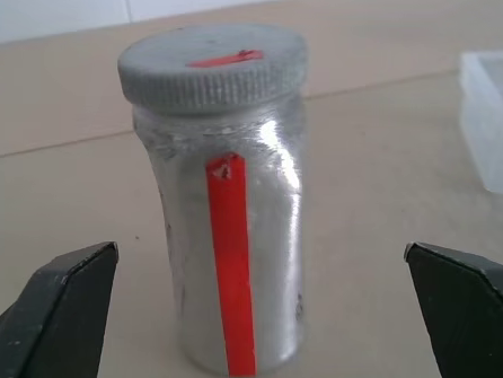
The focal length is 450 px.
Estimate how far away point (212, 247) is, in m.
0.138
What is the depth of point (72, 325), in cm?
7.3
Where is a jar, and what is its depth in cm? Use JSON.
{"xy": [223, 201], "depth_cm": 12.6}
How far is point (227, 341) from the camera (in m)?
0.165
